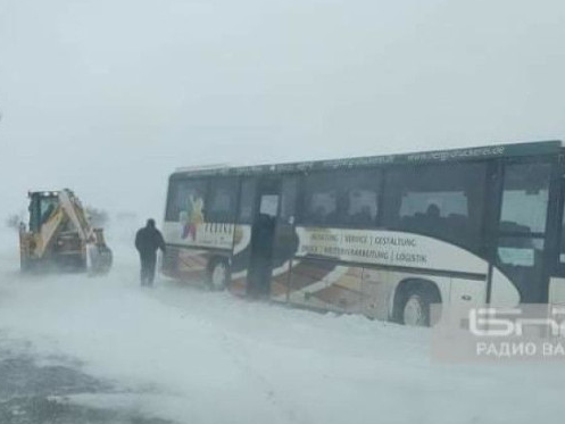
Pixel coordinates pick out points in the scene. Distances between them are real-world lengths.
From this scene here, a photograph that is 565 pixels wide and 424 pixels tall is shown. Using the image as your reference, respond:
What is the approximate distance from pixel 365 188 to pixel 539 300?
172 inches

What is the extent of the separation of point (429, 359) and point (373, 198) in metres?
4.91

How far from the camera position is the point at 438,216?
12736 millimetres

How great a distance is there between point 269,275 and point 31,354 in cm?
673

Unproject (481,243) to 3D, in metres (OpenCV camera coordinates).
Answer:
(2.90, 0.46, 11.86)

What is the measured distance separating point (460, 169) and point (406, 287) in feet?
6.85

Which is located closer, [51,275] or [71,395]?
[71,395]

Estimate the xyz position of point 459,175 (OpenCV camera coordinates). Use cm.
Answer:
(272, -56, 1250)

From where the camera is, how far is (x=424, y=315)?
12.7 meters

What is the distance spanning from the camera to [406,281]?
13079 millimetres

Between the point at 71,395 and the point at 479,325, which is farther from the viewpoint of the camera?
the point at 479,325

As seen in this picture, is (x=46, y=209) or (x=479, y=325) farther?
(x=46, y=209)

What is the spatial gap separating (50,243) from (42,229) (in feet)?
2.05

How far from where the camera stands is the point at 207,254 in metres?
19.1

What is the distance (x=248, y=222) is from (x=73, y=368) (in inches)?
327

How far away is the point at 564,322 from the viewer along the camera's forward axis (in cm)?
1060

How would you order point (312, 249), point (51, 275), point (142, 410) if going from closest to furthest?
point (142, 410), point (312, 249), point (51, 275)

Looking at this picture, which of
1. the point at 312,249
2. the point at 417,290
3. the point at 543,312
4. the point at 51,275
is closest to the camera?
the point at 543,312

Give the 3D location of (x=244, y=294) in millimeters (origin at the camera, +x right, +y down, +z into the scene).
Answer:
(-798, 1769, 17369)

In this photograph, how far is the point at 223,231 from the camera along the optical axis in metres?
18.5

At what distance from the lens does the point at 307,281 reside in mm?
15377

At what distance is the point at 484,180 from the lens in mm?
12052

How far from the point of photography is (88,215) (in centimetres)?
2703
